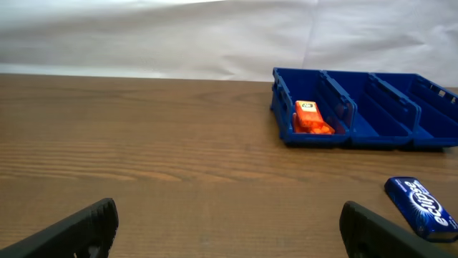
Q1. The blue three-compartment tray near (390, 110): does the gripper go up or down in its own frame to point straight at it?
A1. Down

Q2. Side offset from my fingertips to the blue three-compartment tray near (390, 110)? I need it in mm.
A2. Right: 267 mm

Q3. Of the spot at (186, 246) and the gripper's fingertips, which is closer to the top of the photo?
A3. The gripper's fingertips

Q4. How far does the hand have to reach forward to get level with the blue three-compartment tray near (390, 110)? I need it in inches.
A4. 12.5 in

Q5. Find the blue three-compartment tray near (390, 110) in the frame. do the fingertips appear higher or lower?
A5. Lower

